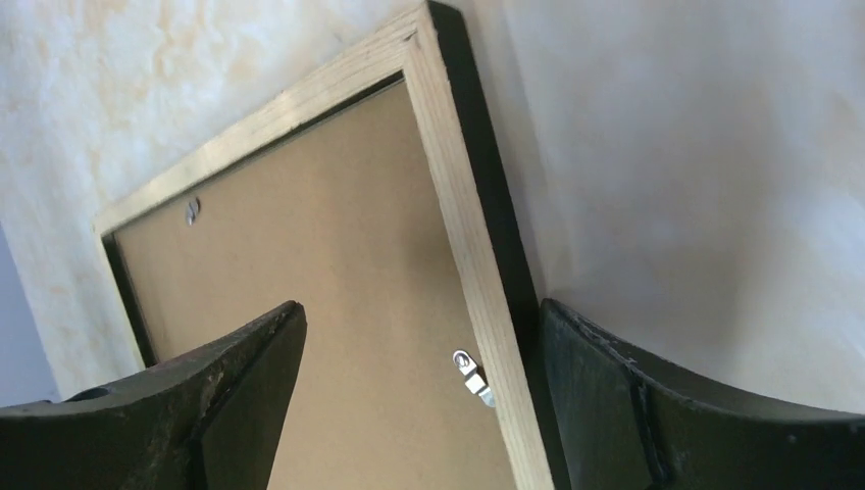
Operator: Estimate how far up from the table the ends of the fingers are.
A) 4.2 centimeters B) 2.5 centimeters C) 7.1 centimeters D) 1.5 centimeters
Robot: B) 2.5 centimeters
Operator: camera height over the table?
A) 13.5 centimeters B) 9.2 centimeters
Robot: A) 13.5 centimeters
